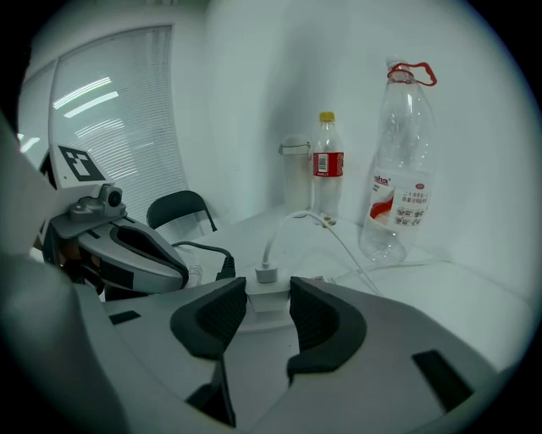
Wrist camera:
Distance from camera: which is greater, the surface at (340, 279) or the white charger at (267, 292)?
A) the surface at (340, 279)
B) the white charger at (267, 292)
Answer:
A
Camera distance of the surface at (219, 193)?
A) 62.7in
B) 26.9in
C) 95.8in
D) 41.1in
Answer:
D
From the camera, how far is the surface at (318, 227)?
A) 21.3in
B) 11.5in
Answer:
B
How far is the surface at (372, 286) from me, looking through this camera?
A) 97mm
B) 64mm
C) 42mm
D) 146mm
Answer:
D
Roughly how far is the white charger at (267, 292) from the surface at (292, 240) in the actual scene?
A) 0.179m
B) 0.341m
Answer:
A
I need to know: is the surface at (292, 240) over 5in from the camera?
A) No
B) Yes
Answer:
B
